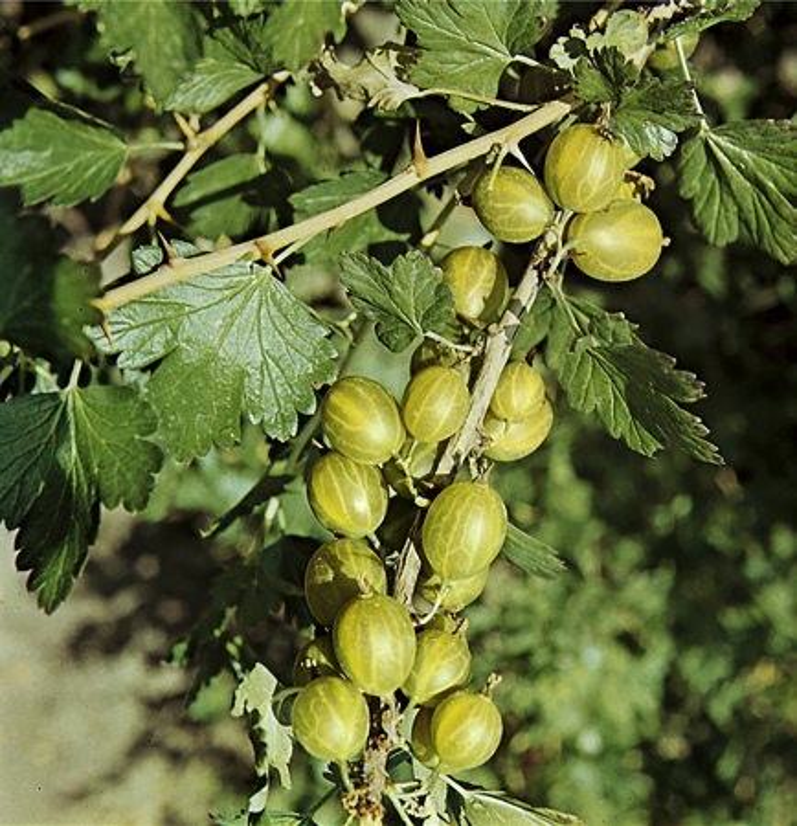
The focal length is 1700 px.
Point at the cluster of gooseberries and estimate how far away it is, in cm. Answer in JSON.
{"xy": [430, 505], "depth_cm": 32.4}
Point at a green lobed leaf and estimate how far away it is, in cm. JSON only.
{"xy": [223, 355], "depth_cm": 35.4}
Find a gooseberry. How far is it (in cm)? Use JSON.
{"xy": [375, 643], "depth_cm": 30.4}
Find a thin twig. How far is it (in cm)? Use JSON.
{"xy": [335, 213], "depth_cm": 33.3}
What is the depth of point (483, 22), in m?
0.343
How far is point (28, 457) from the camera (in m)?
0.362
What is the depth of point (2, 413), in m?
0.359
